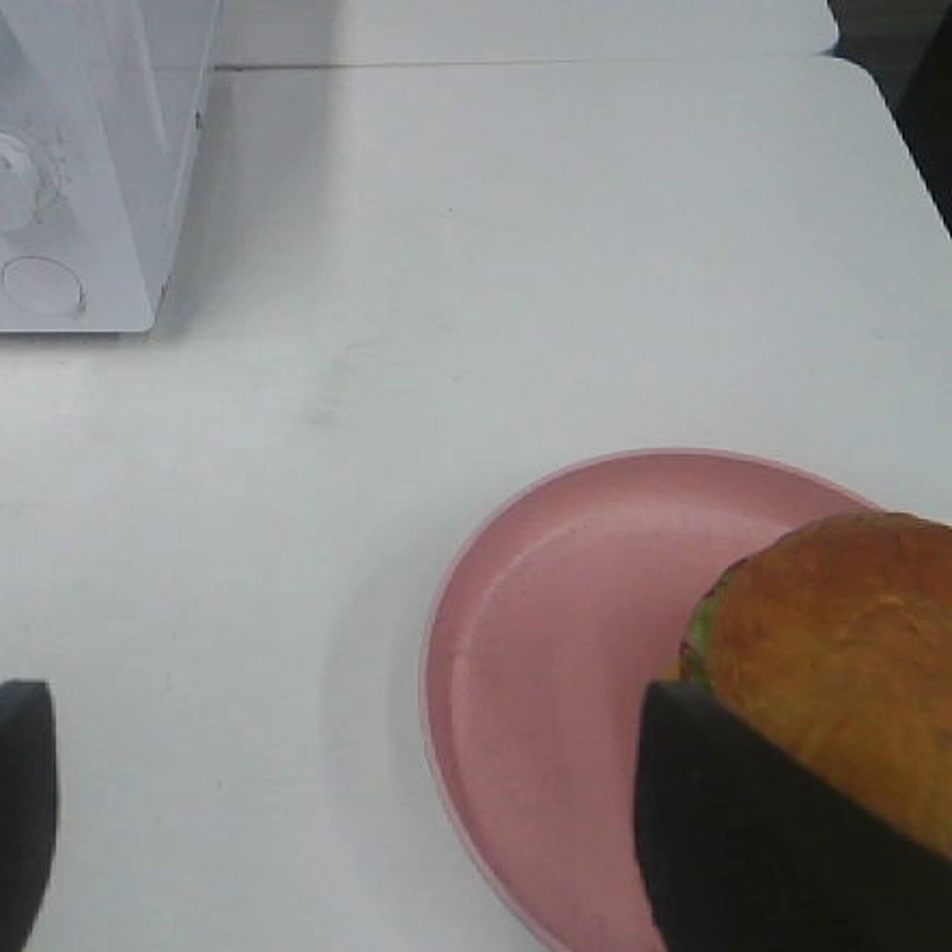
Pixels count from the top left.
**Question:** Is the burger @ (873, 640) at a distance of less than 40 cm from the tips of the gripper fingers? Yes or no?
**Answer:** Yes

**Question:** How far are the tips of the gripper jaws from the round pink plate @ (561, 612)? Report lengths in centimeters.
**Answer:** 31.2 cm

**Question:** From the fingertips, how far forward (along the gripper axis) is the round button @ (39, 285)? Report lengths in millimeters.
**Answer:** 386 mm

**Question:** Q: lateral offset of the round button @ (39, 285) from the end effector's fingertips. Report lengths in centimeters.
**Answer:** Left by 13.1 cm

